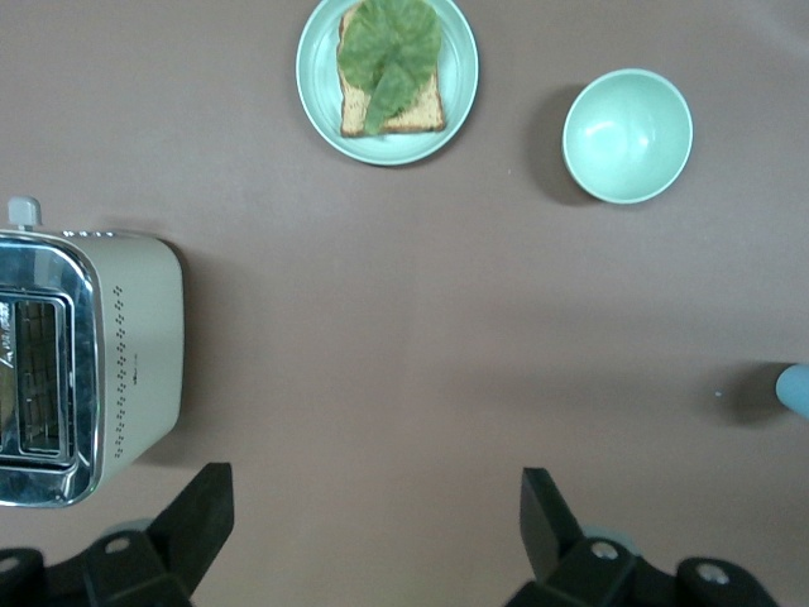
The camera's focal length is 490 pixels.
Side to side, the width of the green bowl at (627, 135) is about 13 cm.
